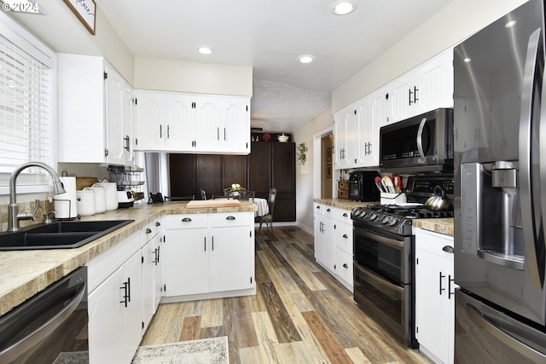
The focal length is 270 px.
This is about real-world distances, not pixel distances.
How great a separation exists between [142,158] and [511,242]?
3412 millimetres

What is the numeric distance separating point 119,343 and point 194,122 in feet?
7.62

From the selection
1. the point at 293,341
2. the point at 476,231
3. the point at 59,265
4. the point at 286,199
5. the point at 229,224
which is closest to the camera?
the point at 59,265

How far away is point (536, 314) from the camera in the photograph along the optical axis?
97 cm

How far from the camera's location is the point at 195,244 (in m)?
2.69

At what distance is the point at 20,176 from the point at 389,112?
3.01 metres

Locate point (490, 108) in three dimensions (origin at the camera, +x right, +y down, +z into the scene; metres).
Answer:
(0.92, -0.31, 1.16)

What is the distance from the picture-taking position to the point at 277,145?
708cm

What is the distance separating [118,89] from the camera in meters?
2.58

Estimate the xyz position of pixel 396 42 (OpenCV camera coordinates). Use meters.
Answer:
(1.17, -1.33, 2.61)

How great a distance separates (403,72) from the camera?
2.56 m

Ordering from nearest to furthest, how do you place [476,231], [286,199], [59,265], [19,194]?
[59,265] → [476,231] → [19,194] → [286,199]

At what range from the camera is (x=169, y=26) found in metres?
2.38

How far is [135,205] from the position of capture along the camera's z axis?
3.11 metres

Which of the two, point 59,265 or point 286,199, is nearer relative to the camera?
point 59,265

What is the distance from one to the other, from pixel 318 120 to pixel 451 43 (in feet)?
11.8

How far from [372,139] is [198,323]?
2.50m

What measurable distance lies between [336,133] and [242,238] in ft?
6.76

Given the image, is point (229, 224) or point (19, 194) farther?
point (229, 224)

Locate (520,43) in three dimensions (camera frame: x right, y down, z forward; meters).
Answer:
(0.92, -0.51, 1.02)

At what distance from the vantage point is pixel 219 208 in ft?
8.87

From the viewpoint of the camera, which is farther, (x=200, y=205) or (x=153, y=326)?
(x=200, y=205)

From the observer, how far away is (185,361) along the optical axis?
1831 millimetres
